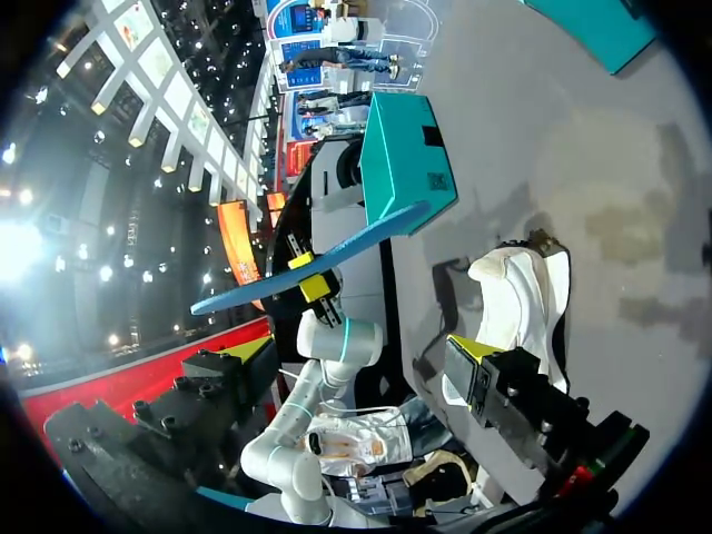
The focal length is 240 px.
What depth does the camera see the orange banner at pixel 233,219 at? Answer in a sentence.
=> Measured from the camera, the orange banner at pixel 233,219 is 6.553 meters away.
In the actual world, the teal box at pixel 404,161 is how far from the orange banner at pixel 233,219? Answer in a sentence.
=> The vector from the teal box at pixel 404,161 to the orange banner at pixel 233,219 has a length of 7.403 meters.
